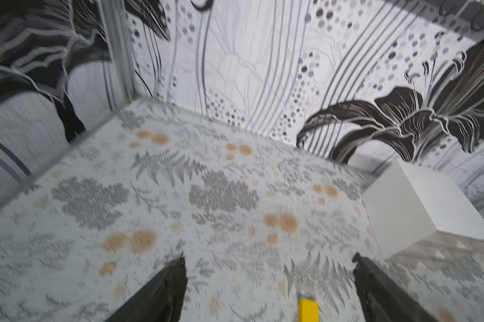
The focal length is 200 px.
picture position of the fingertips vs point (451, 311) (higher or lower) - higher
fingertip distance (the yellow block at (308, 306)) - 309 mm
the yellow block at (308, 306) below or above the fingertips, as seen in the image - below
